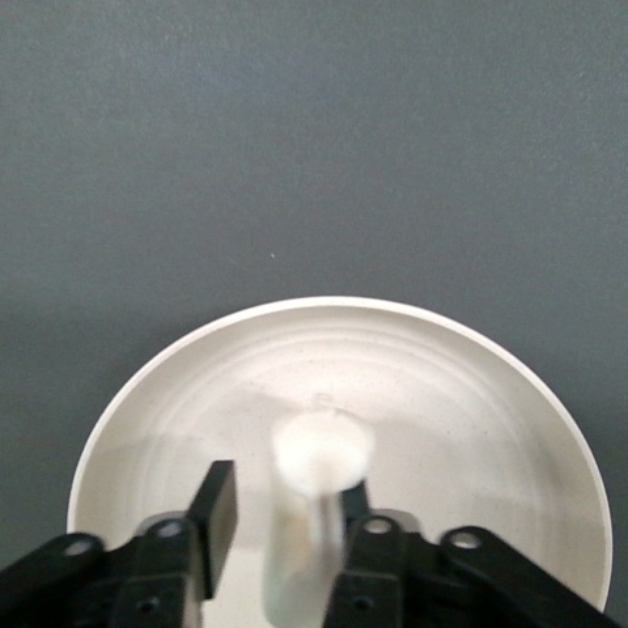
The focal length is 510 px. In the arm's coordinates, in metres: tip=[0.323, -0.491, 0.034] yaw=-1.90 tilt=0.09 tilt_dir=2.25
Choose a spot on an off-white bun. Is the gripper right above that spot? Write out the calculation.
Off-white bun: pixel (322, 452)
Where the gripper would land: (287, 510)
Offset right in the image ≈ 0.011 m
Offset up in the image ≈ 0.020 m
Image right, in the arm's axes = (cos(yaw), sin(yaw)) = (cos(-1.90), sin(-1.90)) = (-0.323, -0.946)
Image up, in the arm's axes = (-sin(yaw), cos(yaw)) = (0.946, -0.323)
Move = offset right × image right + offset up × image up = 0.011 × (-0.323, -0.946) + 0.020 × (0.946, -0.323) = (0.015, -0.017) m
Target = tip + move = (0.323, -0.491) + (0.015, -0.017) = (0.338, -0.508) m
Length of the move = √(0.015² + (-0.017)²) = 0.023 m
Lined up (within 0.02 m)? 0.023 ≥ 0.02, so no
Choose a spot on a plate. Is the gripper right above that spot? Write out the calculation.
Plate: pixel (420, 366)
Where the gripper would land: (287, 510)
Offset right in the image ≈ 0.047 m
Offset up in the image ≈ 0.040 m
Image right, in the arm's axes = (cos(yaw), sin(yaw)) = (cos(-1.90), sin(-1.90)) = (-0.323, -0.946)
Image up, in the arm's axes = (-sin(yaw), cos(yaw)) = (0.946, -0.323)
Move = offset right × image right + offset up × image up = 0.047 × (-0.323, -0.946) + 0.040 × (0.946, -0.323) = (0.023, -0.057) m
Target = tip + move = (0.323, -0.491) + (0.023, -0.057) = (0.346, -0.548) m
Length of the move = √(0.023² + (-0.057)²) = 0.061 m
Lined up (within 0.02 m)? 0.061 ≥ 0.02, so no
